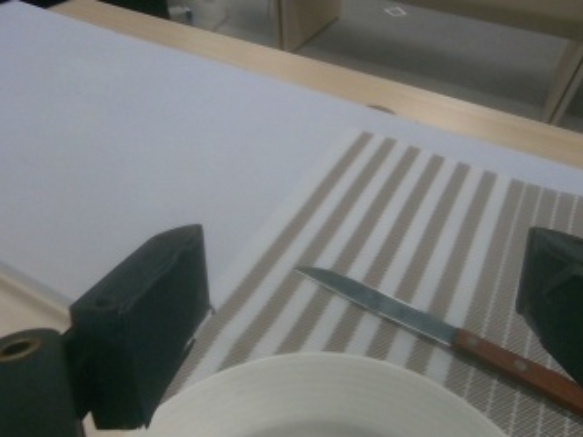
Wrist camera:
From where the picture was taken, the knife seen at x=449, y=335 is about 9.1in away.
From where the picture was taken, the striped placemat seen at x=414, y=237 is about 11.1in away.
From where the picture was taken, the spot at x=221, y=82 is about 17.1in away.
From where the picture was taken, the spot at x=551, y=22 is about 52.5in away.
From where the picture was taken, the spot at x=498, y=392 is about 8.2in away.
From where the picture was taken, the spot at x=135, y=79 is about 17.5in away.
